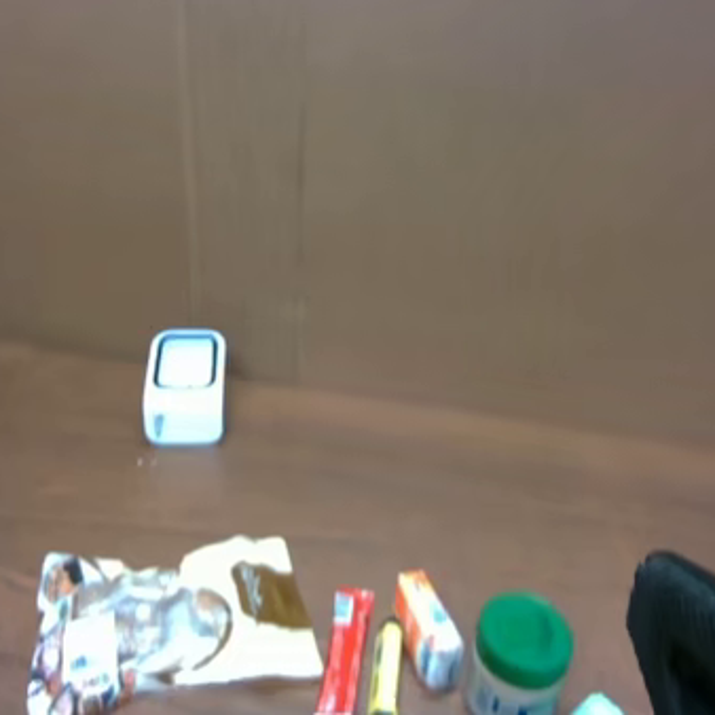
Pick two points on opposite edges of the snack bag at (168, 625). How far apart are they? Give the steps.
True span ≈ 21.9 cm
Endpoints: (39, 636), (305, 614)
Span in the image = √((305 − 39)² + (636 − 614)²) = 267 px
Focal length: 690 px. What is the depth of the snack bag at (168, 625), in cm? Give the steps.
Distance = focal length × true span / span in the image = 690 × 21.9 / 267 = 56.6 cm
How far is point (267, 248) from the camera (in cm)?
83.7
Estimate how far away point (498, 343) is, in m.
0.82
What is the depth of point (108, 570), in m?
0.62
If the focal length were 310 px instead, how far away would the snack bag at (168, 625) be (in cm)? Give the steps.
Distance = focal length × true span / span in the image = 310 × 21.9 / 267 = 25.4 cm
